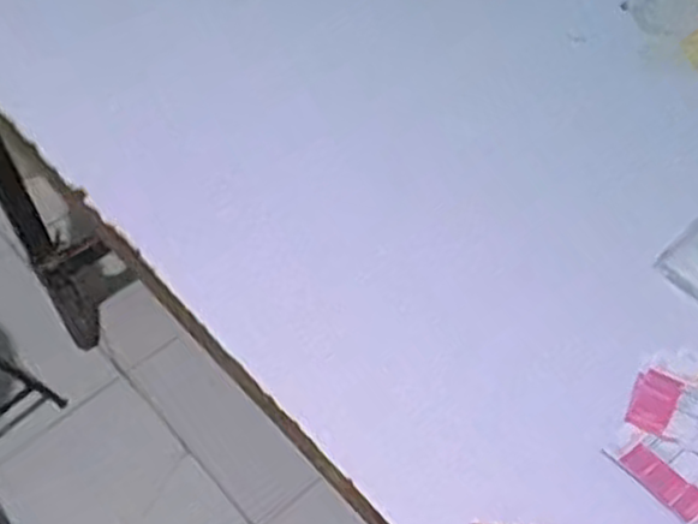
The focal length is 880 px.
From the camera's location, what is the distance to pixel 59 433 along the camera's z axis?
162.9 centimetres

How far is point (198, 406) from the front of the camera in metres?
1.589

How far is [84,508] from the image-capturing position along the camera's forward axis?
62.47 inches

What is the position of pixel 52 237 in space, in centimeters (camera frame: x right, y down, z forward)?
(-46.9, -3.8, 149.6)

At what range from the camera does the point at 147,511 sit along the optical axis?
1.556 meters

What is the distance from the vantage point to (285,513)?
1449mm

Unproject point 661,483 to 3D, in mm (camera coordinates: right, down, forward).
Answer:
(250, 178, 671)

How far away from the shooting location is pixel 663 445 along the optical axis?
2.235ft

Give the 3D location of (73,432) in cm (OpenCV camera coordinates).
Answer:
(-48.0, 30.4, 163.4)

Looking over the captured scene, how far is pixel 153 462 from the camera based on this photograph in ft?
5.218

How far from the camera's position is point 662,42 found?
104.1 centimetres

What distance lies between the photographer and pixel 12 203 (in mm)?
1466
